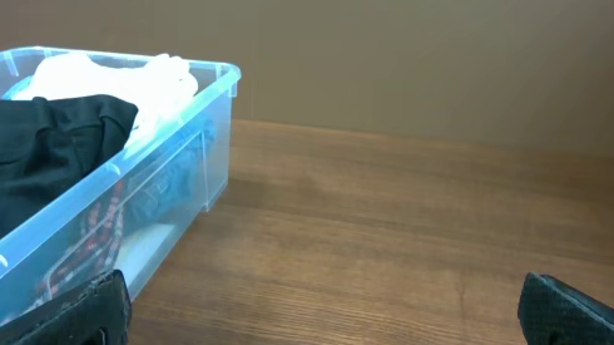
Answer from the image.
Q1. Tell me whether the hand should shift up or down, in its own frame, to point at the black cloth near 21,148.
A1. down

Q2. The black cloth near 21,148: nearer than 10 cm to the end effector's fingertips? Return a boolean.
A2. False

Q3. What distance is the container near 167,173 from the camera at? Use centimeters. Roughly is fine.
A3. 33

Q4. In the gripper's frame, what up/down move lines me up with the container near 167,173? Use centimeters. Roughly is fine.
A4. down by 9

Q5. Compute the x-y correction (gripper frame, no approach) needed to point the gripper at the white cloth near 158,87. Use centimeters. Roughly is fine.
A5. left by 18 / down by 5

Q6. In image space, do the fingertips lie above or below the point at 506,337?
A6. Above

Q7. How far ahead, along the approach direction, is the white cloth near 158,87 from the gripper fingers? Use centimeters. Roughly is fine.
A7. 31

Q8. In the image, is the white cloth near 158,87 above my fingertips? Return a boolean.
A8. True

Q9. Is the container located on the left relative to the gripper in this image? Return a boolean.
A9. True

